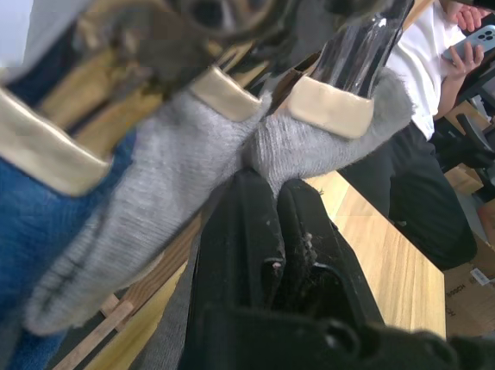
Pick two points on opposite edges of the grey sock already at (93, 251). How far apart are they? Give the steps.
True size: about 6.5 cm
Edges: (26, 326), (218, 114)
Apparent size = sqrt((218 - 26)^2 + (326 - 114)^2) = 286 px
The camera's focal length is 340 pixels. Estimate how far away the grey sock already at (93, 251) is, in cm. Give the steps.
Distance = focal length * true size / apparent size = 340 * 6.5 / 286 = 7.7 cm
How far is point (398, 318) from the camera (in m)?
0.323
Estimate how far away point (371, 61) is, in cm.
8.7
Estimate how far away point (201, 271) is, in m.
0.061
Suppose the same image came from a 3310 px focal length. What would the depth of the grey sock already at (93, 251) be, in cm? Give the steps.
Distance = focal length * true size / apparent size = 3310 * 6.5 / 286 = 75.2 cm
